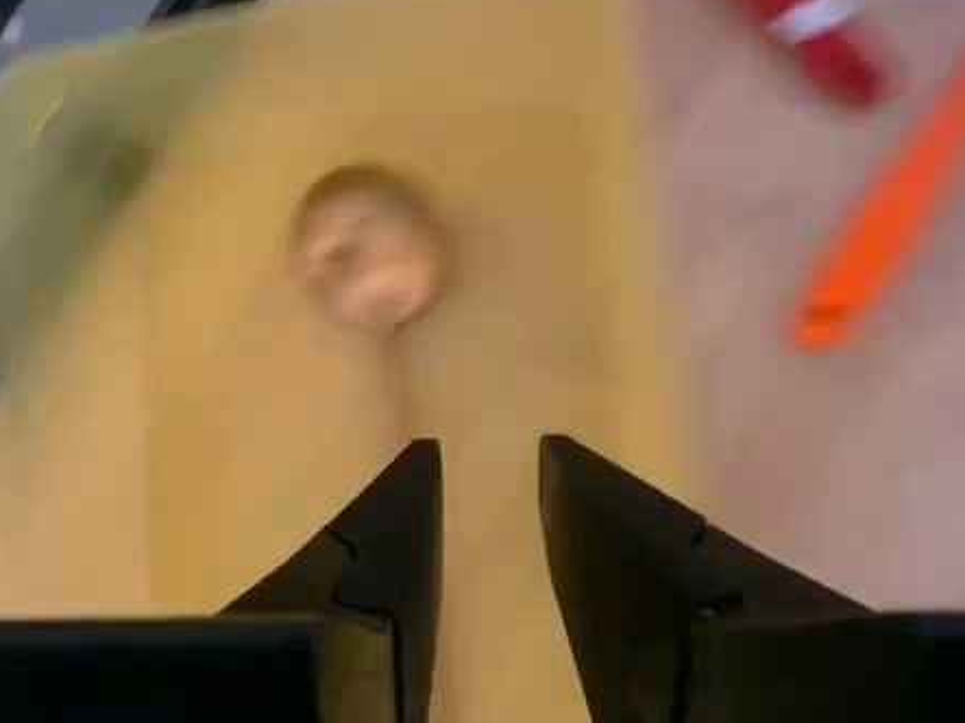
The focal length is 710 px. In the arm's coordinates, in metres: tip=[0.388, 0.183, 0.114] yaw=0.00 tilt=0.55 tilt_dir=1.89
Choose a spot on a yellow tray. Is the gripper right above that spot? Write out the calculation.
Yellow tray: at (197, 375)
Spot straight below the gripper: (523, 461)
Error right in the image ≈ -0.117 m
Error up in the image ≈ 0.031 m
Image right, in the arm's axes = (cos(yaw), sin(yaw)) = (cos(0.00), sin(0.00)) = (1.000, 0.000)
Image up, in the arm's axes = (-sin(yaw), cos(yaw)) = (0.000, 1.000)
Move = error right * image right + error up * image up = -0.117 * (1.000, 0.000) + 0.031 * (0.000, 1.000) = (-0.117, 0.031) m
Goal = tip + move = (0.388, 0.183) + (-0.117, 0.031) = (0.271, 0.214) m
Length of the move = sqrt((-0.117)^2 + 0.031^2) = 0.121 m
Lined up (within 0.02 m)? 0.121 >= 0.02, so no
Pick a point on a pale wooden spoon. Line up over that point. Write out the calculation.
Pale wooden spoon: at (367, 255)
Spot straight below the gripper: (523, 461)
Error right in the image ≈ -0.051 m
Error up in the image ≈ 0.070 m
Image right, in the arm's axes = (cos(yaw), sin(yaw)) = (cos(0.00), sin(0.00)) = (1.000, 0.000)
Image up, in the arm's axes = (-sin(yaw), cos(yaw)) = (0.000, 1.000)
Move = error right * image right + error up * image up = -0.051 * (1.000, 0.000) + 0.070 * (0.000, 1.000) = (-0.051, 0.070) m
Goal = tip + move = (0.388, 0.183) + (-0.051, 0.070) = (0.337, 0.253) m
Length of the move = sqrt((-0.051)^2 + 0.070^2) = 0.087 m
Lined up already (within 0.02 m)? 0.087 >= 0.02, so no
